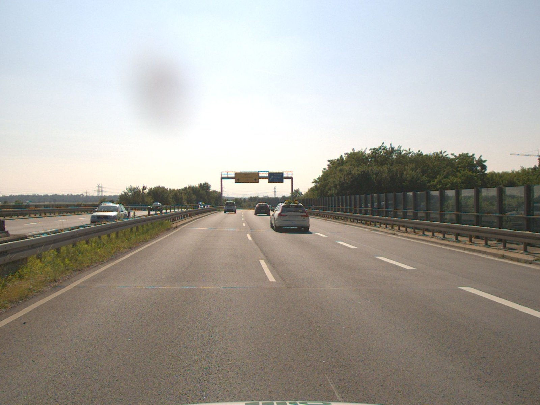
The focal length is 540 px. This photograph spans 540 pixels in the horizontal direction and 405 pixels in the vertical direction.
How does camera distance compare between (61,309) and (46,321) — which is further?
(61,309)

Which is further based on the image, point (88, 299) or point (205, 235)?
point (205, 235)

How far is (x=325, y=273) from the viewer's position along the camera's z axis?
39.1 ft

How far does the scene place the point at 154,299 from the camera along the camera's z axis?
8520 millimetres

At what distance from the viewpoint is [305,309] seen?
7877mm

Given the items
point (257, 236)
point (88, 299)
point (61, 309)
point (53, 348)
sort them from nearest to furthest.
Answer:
point (53, 348) → point (61, 309) → point (88, 299) → point (257, 236)

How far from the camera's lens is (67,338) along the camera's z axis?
610cm

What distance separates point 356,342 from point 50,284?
6.08 m

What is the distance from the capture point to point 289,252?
16.8 m

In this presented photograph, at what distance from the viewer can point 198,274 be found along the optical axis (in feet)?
37.4

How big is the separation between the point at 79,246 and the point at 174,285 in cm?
458

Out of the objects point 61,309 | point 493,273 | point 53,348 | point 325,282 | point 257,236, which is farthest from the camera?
point 257,236

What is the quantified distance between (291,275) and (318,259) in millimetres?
3656

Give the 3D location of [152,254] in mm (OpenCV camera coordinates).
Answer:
(-3361, 1423, 15526)

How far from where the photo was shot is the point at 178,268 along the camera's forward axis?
12.3 metres

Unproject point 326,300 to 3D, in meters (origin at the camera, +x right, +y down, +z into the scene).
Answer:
(0.89, 1.47, 8.58)

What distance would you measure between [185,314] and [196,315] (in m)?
0.18

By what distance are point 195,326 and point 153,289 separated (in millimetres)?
2965

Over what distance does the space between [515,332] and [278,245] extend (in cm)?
1331

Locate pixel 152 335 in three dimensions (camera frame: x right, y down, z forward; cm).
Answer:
(-133, 143, 612)

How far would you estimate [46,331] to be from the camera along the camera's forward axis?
638 cm

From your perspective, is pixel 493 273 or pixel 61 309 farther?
pixel 493 273

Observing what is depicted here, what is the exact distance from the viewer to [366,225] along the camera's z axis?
3629cm
